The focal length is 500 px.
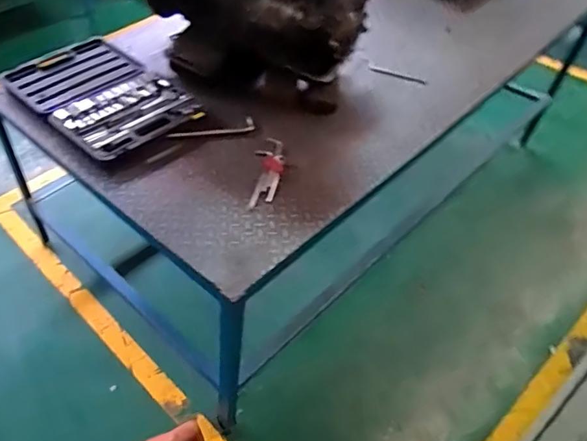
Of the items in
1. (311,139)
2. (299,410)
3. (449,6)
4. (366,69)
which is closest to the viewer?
(311,139)

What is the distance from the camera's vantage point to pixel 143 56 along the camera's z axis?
166.8cm

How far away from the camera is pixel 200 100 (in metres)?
1.367

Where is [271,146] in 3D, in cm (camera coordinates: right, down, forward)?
(-6.7, -18.7, 131.4)

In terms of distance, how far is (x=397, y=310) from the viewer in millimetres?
1688

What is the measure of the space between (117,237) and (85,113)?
71.7 centimetres

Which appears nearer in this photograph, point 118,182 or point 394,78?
point 118,182

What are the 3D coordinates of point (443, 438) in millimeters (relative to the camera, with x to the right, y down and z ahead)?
(412, 625, 1483)

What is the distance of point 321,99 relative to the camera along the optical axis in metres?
1.466

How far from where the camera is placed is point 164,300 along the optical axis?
157.1 centimetres

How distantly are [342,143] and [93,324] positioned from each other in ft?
3.309

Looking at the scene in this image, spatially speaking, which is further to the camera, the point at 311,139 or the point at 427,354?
the point at 427,354

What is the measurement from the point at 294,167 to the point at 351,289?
52.5cm

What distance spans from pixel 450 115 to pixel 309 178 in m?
0.514

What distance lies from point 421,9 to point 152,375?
1.576 metres

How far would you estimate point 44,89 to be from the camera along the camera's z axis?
4.431 feet

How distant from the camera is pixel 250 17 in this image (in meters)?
1.424

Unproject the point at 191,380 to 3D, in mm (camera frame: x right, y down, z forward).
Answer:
(-325, 508, 1502)

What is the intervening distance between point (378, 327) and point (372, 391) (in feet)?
0.689

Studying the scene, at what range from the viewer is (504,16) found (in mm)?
1986

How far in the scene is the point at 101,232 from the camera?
6.057 feet

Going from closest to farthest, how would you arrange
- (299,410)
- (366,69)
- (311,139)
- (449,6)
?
(311,139) < (299,410) < (366,69) < (449,6)

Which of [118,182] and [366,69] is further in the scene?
[366,69]
